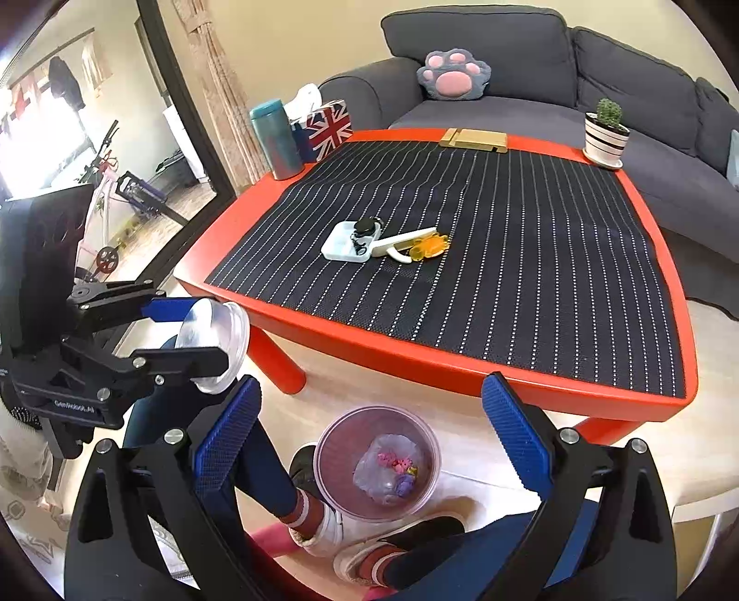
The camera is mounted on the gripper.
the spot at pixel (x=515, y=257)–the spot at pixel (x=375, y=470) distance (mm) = 525
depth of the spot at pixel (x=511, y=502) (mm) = 452
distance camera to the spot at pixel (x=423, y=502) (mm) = 351
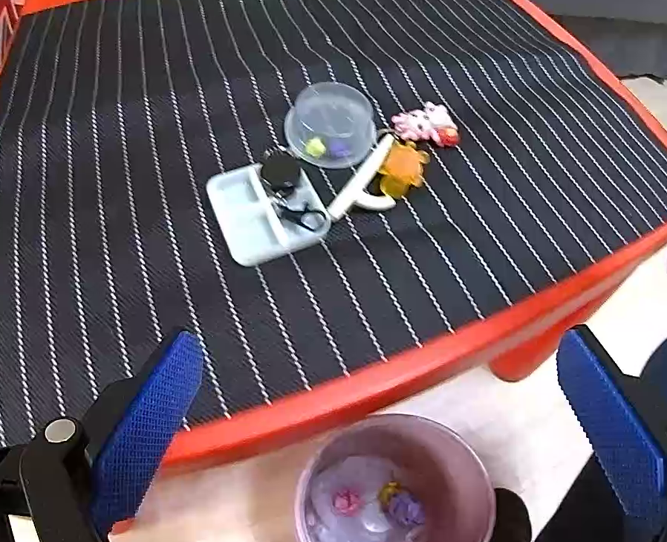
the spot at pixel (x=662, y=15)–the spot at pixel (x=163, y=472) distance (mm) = 1657
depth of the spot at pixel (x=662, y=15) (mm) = 1013
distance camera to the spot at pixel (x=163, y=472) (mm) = 195
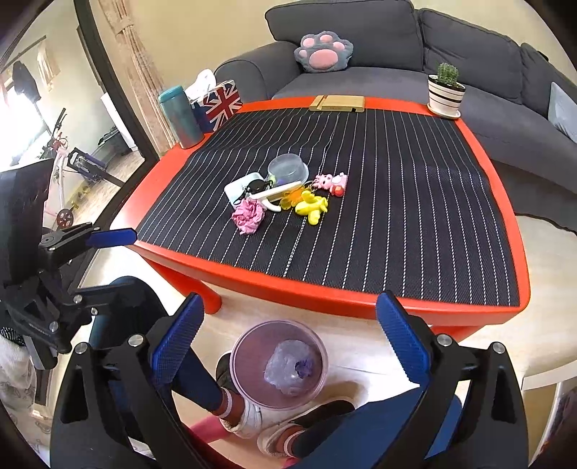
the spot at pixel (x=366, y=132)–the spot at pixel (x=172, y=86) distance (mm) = 1398
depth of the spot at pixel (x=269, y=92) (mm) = 705
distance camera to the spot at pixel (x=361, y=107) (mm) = 415
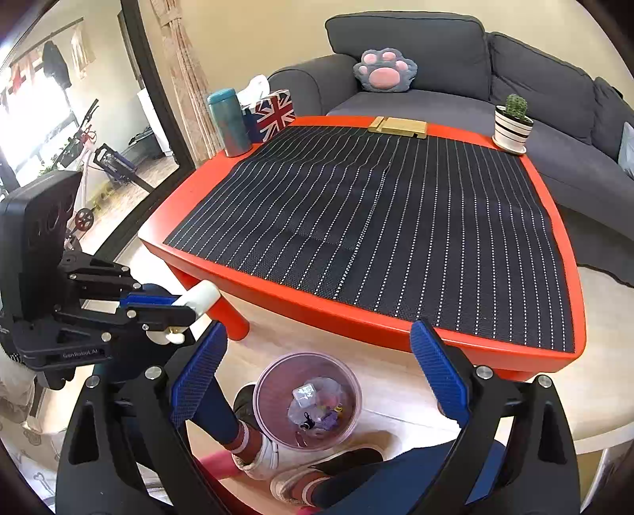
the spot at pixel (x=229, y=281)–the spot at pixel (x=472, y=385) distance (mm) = 267
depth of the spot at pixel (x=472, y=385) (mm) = 62
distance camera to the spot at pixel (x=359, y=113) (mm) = 680
